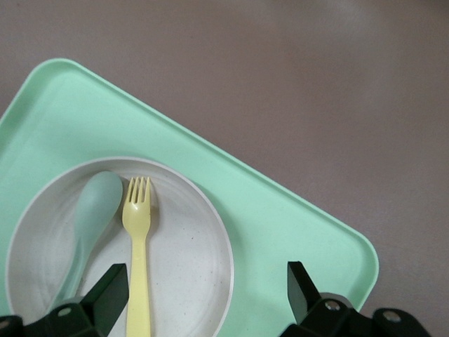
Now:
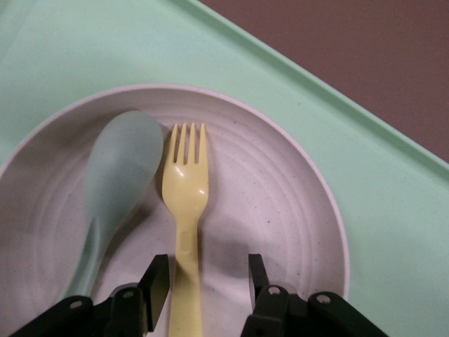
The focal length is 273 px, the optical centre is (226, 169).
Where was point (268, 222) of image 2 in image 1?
[192, 238]
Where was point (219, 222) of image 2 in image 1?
[160, 239]
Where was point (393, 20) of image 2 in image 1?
[270, 107]
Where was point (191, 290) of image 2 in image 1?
[141, 284]
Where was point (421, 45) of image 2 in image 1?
[289, 123]
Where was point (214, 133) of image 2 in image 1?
[156, 182]
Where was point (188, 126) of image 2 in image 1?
[139, 179]
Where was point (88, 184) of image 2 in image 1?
[76, 217]
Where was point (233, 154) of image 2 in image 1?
[168, 195]
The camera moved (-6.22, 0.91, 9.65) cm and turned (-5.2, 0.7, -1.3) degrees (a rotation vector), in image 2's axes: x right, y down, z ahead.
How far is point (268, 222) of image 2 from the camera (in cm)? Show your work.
Same point in image 1: (192, 238)
Lens distortion: small
With the camera's turn undone = (192, 238) rotated by (5.2, -0.7, 1.3) degrees = (188, 211)
Shift in x = 188 - 268 = -80 px
Pixels from centre = 188 - 226 = -38 px
Depth = (focal length * move right - pixels from centre * move ahead) / shift = (273 * (-6.22) - (-38) * 9.65) / (-80) = (-1698.06 - (-366.7)) / (-80) = -1331.36 / (-80) = 16.6 cm
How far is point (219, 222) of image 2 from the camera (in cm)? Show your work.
Same point in image 1: (160, 239)
Lens distortion: small
With the camera's turn undone = (160, 239) rotated by (5.2, -0.7, 1.3) degrees = (156, 212)
Shift in x = 156 - 219 = -63 px
Pixels from centre = 156 - 226 = -70 px
Depth = (focal length * move right - pixels from centre * move ahead) / shift = (273 * (-6.22) - (-70) * 9.65) / (-63) = (-1698.06 - (-675.5)) / (-63) = -1022.56 / (-63) = 16.2 cm
